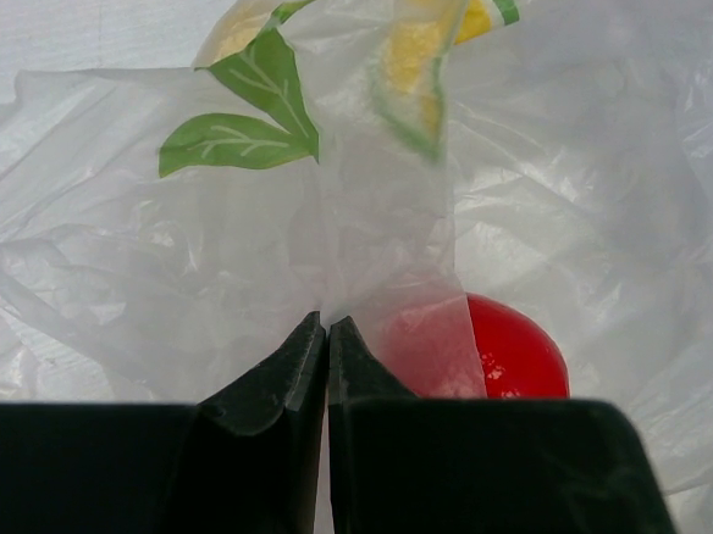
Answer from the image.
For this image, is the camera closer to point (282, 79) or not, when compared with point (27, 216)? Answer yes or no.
No
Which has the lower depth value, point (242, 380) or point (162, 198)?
Point (242, 380) is nearer the lens.
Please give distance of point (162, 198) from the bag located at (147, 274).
They're about 0.04 meters apart.
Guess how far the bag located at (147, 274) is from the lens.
0.23 meters, roughly.
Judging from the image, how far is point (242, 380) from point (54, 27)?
roughly 0.21 meters
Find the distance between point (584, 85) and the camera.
It's 0.30 meters away.
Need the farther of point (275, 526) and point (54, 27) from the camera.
Point (54, 27), it's more distant.
